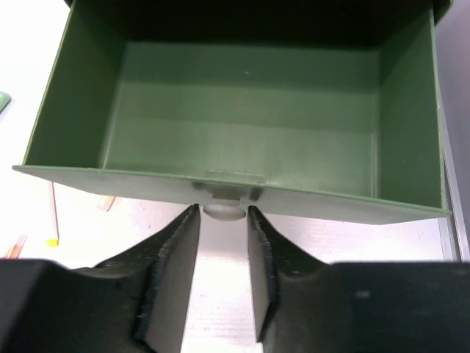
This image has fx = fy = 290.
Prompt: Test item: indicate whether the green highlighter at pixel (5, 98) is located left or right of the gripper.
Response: left

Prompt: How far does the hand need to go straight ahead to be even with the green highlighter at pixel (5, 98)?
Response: about 239 millimeters

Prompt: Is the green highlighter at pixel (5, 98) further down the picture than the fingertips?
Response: no

